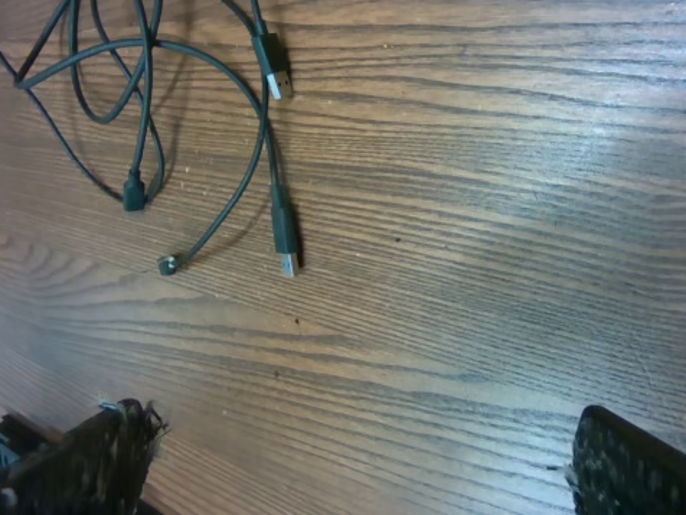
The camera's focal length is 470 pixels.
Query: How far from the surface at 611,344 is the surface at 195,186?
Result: 24.2 centimetres
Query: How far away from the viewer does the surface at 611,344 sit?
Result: 18.1 centimetres
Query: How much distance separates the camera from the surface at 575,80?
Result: 17.0 centimetres
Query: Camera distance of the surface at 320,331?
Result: 26.3 centimetres
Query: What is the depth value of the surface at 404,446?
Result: 24.7 centimetres
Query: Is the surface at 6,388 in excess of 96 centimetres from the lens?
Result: nope
